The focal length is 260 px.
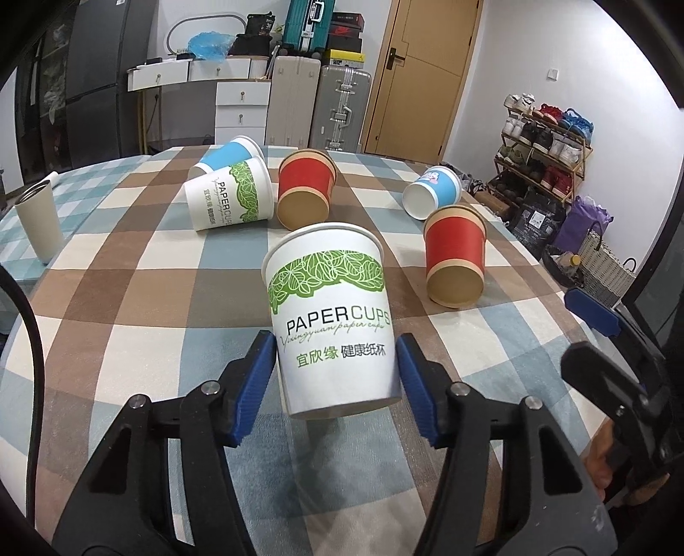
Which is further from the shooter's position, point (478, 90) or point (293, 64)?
point (478, 90)

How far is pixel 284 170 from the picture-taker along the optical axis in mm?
296

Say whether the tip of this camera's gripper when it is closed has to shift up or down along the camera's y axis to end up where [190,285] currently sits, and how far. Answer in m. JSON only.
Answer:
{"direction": "up", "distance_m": 0.022}

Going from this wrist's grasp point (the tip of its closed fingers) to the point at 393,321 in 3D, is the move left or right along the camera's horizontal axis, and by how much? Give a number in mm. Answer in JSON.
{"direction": "right", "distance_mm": 49}

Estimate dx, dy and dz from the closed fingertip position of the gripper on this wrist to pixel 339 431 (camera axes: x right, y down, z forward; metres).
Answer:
(0.003, 0.061, 0.005)

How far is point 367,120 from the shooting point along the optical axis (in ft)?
6.69

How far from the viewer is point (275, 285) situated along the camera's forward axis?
128mm

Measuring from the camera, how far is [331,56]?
1.32 m

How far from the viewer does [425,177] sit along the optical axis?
34.7 centimetres

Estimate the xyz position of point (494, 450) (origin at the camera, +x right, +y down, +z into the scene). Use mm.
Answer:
(112, 127, 127)

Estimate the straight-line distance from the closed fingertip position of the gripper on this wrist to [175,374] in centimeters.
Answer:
10.8

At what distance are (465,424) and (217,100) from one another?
70.98 inches

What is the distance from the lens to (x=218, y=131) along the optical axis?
1414 millimetres

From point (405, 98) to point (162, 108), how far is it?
205.9 centimetres

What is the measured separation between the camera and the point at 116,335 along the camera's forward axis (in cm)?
14.2

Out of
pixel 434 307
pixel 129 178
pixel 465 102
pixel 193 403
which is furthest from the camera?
pixel 465 102

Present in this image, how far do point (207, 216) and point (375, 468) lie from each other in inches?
10.02

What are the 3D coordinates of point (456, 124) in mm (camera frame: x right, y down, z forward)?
(1252, -1508, 2213)

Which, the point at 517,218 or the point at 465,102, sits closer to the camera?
the point at 517,218

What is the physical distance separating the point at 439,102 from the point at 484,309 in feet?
8.51

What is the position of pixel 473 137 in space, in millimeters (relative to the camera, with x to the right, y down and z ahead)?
(1302, -1253, 2023)

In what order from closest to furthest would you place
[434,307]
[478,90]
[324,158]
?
1. [434,307]
2. [324,158]
3. [478,90]

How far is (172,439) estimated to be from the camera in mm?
102

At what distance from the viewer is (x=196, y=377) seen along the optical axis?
0.463 ft

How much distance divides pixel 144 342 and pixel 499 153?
2.10 meters

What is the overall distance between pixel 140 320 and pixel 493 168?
7.955 ft

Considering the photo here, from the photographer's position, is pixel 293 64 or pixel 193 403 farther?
pixel 293 64
